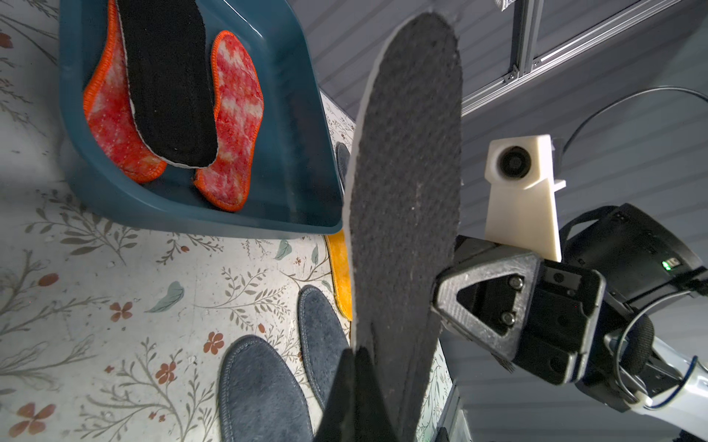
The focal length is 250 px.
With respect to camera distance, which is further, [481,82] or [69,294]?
[481,82]

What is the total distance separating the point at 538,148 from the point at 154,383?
0.283 m

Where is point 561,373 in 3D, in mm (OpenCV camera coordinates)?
(111, 77, 132)

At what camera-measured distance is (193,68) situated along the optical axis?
23.7cm

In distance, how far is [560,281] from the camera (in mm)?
150

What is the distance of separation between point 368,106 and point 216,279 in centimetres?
21.1

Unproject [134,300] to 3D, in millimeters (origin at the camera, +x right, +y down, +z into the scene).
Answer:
(-149, 51, 168)

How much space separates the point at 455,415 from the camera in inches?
24.39

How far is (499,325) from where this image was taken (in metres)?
0.147

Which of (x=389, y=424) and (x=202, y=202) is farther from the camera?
(x=202, y=202)

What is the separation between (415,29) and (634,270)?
0.726 ft

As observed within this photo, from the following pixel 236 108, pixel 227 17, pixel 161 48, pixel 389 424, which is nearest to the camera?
pixel 389 424

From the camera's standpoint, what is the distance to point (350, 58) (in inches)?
21.41

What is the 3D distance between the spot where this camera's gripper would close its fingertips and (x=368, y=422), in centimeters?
3.4

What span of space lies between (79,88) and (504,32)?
761 mm

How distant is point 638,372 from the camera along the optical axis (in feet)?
0.633

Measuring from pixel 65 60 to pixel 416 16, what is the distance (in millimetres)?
164

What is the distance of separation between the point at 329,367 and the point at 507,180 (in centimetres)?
26.1

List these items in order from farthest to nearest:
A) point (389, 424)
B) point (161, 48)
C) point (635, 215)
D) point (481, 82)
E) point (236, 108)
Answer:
point (481, 82) > point (236, 108) > point (161, 48) > point (635, 215) > point (389, 424)

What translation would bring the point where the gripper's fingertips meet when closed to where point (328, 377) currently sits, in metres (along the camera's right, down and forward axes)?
(-0.029, 0.119, 0.190)

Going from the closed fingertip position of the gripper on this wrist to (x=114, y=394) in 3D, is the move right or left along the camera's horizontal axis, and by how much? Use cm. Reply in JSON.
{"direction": "left", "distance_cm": 14.2}

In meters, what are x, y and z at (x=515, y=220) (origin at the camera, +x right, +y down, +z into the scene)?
(0.110, 0.000, 0.169)

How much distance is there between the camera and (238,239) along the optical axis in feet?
0.829

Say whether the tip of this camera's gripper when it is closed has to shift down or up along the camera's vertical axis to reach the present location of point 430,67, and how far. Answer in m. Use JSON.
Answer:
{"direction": "up", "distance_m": 0.098}

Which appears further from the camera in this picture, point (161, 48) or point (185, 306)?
point (161, 48)

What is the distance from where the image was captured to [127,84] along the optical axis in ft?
0.625

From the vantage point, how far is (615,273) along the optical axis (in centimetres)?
17.8
